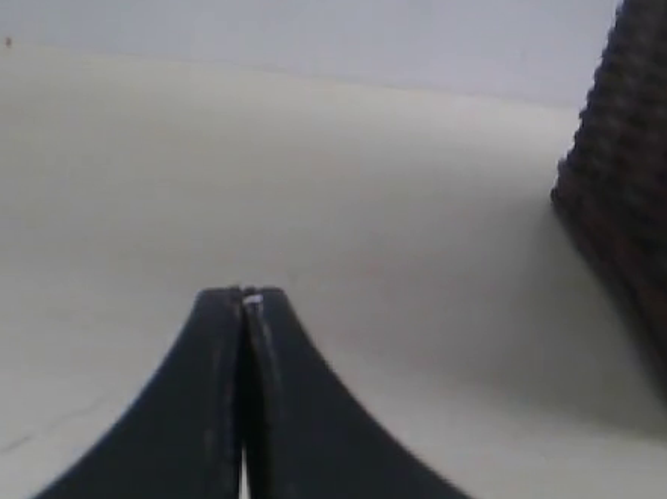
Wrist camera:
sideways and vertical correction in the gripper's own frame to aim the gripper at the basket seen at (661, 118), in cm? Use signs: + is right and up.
23.6, -6.2

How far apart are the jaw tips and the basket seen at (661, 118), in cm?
38.5

